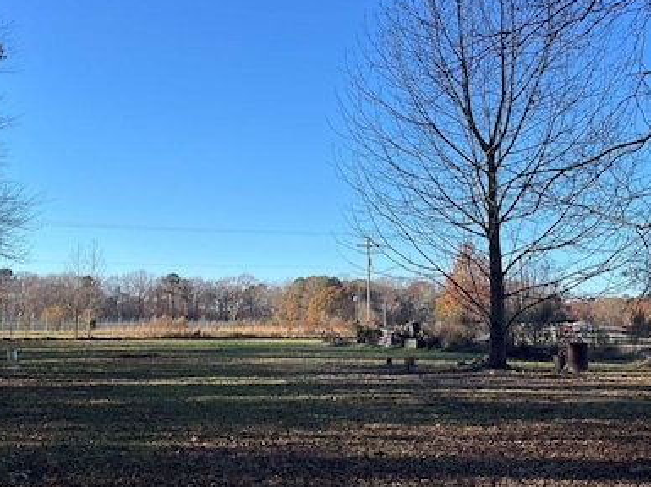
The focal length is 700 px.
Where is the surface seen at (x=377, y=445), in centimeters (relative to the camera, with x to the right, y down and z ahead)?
(57, 220, 755)

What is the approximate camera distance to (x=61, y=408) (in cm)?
1070

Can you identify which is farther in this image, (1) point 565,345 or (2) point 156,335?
(2) point 156,335

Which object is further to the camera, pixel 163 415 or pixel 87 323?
pixel 87 323

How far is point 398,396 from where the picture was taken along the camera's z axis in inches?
488

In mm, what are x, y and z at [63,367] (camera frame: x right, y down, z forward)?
(-7567, 3589, 19856)

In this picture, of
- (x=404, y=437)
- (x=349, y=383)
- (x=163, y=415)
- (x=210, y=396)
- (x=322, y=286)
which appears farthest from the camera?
(x=322, y=286)

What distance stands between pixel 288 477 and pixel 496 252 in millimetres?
10687

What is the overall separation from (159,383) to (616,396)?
30.1 feet

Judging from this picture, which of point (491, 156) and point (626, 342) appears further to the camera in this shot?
point (626, 342)

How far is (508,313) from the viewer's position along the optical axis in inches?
1070

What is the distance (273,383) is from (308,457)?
8373 mm

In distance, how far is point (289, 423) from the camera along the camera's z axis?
9117 mm

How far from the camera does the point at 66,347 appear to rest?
34592 mm

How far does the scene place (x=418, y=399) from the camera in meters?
11.8

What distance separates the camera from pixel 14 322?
63525 millimetres

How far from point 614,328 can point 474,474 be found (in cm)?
3306

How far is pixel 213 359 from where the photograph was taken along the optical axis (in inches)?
960

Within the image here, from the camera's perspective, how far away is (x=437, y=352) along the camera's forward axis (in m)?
30.4

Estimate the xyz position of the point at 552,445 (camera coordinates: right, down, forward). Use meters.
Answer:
(2.45, 2.19, 7.57)

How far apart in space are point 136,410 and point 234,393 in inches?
105

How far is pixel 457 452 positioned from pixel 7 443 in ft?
15.9

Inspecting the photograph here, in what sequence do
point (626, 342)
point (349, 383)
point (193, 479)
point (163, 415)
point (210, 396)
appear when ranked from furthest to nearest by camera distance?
point (626, 342) → point (349, 383) → point (210, 396) → point (163, 415) → point (193, 479)
